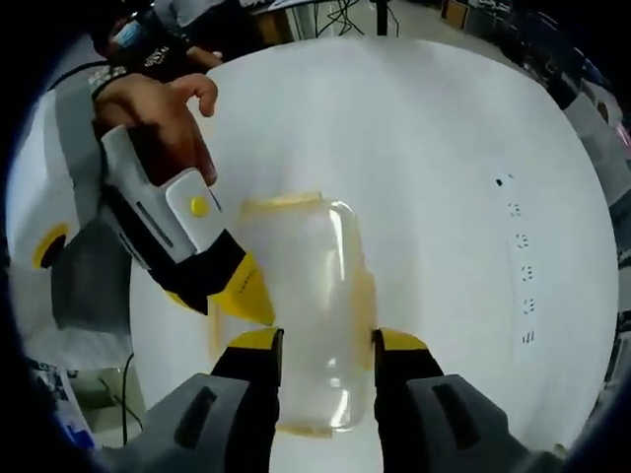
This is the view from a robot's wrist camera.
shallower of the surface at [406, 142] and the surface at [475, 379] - the surface at [475, 379]
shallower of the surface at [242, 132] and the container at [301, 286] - the container at [301, 286]
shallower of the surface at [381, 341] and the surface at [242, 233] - the surface at [381, 341]
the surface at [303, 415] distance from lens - 167 millimeters
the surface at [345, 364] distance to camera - 179 millimeters
